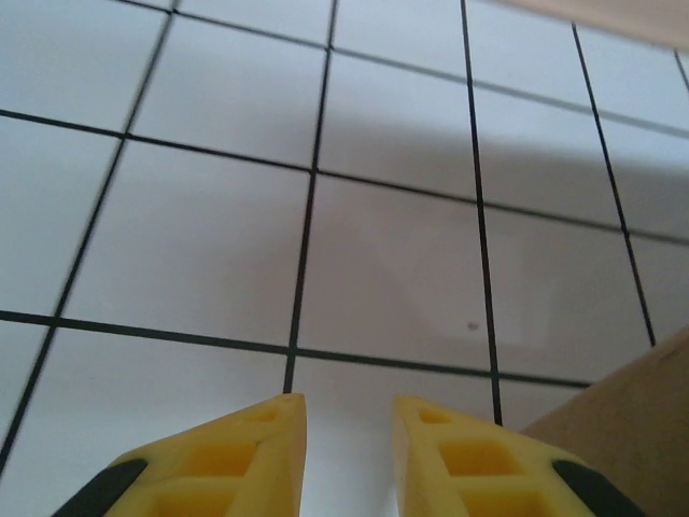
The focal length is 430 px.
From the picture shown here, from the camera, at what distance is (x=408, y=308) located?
0.698 ft

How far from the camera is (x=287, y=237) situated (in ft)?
0.705

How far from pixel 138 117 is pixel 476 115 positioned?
207 millimetres

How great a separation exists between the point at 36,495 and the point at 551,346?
23.3 cm

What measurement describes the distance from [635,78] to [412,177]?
237mm

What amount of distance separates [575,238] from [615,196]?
0.054 meters

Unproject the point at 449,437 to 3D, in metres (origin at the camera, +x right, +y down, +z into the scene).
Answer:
(0.018, 0.030, 0.071)

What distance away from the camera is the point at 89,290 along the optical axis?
18.4cm

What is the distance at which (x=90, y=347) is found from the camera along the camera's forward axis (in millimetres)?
175

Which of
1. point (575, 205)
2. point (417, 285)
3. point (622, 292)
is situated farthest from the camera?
point (575, 205)

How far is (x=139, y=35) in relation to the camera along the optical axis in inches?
9.81

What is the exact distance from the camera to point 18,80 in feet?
0.721

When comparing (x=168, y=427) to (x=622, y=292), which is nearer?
(x=168, y=427)

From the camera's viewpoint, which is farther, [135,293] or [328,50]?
[328,50]

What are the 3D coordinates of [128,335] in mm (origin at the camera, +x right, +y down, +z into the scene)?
(-91, 32, 180)

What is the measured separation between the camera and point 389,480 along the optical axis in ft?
0.583

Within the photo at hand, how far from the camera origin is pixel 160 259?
19.6 centimetres

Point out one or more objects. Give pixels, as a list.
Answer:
- box (635, 431)
